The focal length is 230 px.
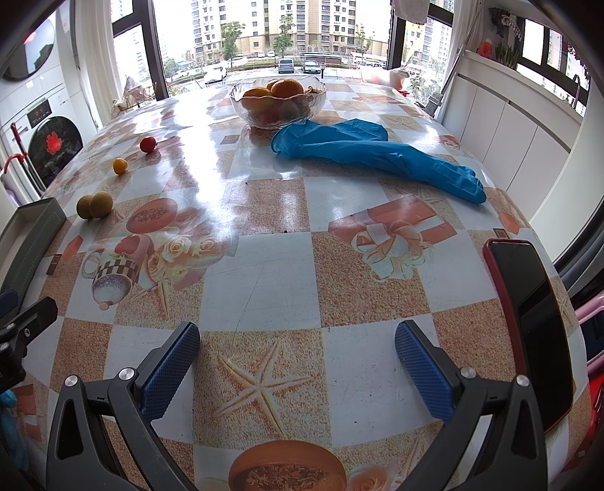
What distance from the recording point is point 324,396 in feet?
0.309

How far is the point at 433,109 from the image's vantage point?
1205 mm

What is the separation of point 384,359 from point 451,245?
10.3cm

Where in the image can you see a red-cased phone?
[529, 325]

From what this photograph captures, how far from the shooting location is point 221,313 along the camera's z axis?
119 millimetres

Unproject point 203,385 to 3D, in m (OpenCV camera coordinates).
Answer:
(-0.045, 0.063, 0.096)

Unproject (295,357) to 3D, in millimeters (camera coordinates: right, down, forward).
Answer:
(0, 48, 106)

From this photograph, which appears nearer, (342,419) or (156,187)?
(342,419)

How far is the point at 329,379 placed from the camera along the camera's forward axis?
99 millimetres

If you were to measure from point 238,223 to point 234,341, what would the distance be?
8.3cm

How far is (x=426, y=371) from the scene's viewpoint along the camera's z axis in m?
0.075

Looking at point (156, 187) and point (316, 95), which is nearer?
point (156, 187)

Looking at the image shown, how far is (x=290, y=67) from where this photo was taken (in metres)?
2.668

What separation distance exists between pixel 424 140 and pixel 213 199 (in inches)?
10.71

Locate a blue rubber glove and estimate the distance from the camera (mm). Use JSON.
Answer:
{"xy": [378, 155], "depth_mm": 183}

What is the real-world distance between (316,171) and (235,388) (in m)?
0.176

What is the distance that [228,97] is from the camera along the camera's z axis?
37.2 centimetres

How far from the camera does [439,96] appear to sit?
44.25 inches

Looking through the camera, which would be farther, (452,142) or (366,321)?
(452,142)
